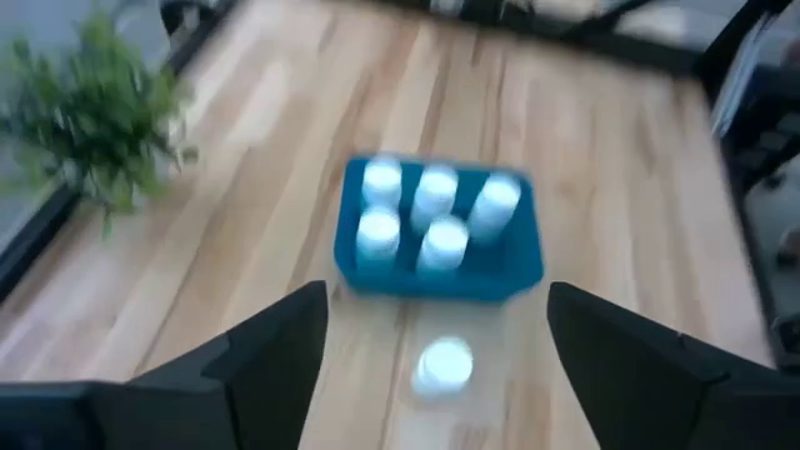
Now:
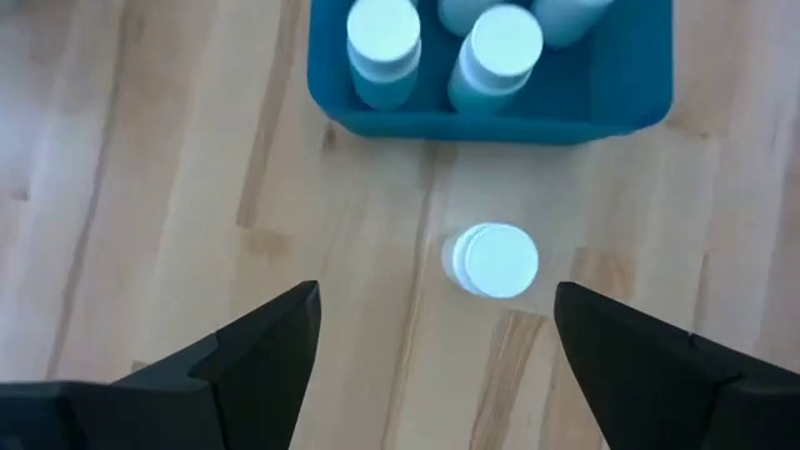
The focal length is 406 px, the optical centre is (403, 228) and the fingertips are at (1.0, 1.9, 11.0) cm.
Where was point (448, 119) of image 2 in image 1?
[415, 280]
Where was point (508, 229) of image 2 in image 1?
[452, 345]
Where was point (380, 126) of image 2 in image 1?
[373, 285]
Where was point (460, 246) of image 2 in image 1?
[422, 362]
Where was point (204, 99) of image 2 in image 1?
[256, 263]
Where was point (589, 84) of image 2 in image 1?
[505, 266]
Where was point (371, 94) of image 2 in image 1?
[367, 266]
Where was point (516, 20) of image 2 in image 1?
[453, 223]
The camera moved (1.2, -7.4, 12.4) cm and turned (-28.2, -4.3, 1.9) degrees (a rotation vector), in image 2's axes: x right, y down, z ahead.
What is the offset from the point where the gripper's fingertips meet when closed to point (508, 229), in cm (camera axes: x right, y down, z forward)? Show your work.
In image 1: (452, 345)
Lens distortion: small
Corrected for the turn = (452, 345) rotated by (28.2, 4.3, -1.9) degrees = (483, 139)
Disparity in y = 139 - 229 = -90 px
Pixels from centre = 139 - 228 = -89 px
Depth = (focal length × move down - pixels from centre × move ahead) / disparity = (406 × (-7.4) - (-89) × 12.4) / (-90) = (-3004.4 - (-1103.6)) / (-90) = -1900.8 / (-90) = 21.1 cm
Right of the camera = (x - centre x) × depth / focal length = (508 - 403) × 21.1 / 406 = 5.5 cm
Down from the camera = (y - centre y) × depth / focal length = (229 - 228) × 21.1 / 406 = 0.1 cm
Offset = (right, down, depth) - fingertips = (5.5, 0.1, 21.1) - (1.0, 1.9, 11.0) = (4.5, -1.8, 10.1) cm
Is that point where the fingertips would close? no
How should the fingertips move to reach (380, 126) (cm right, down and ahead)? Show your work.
In image 1: (373, 285)
Lens distortion: small
Corrected for the turn = (373, 285) rotated by (28.2, 4.3, -1.9) degrees = (402, 79)
Disparity in y = 79 - 126 = -47 px
Pixels from centre = 79 - 228 = -149 px
Depth = (focal length × move down - pixels from centre × move ahead) / disparity = (406 × (-7.4) - (-149) × 12.4) / (-47) = (-3004.4 - (-1847.6)) / (-47) = -1156.8 / (-47) = 24.6 cm
Right of the camera = (x - centre x) × depth / focal length = (380 - 403) × 24.6 / 406 = -1.4 cm
Down from the camera = (y - centre y) × depth / focal length = (126 - 228) × 24.6 / 406 = -6.2 cm
Offset = (right, down, depth) - fingertips = (-1.4, -6.2, 24.6) - (1.0, 1.9, 11.0) = (-2.4, -8.1, 13.6) cm
Is that point where the fingertips would close? no
